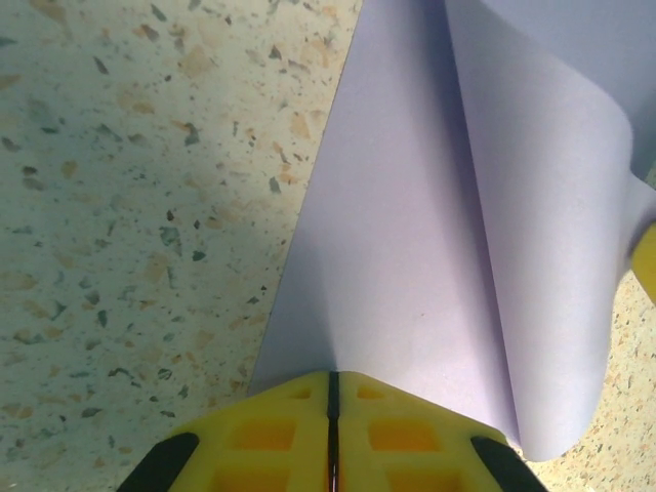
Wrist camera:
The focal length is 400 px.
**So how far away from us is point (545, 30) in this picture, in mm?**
88

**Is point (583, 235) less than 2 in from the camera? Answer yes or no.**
no

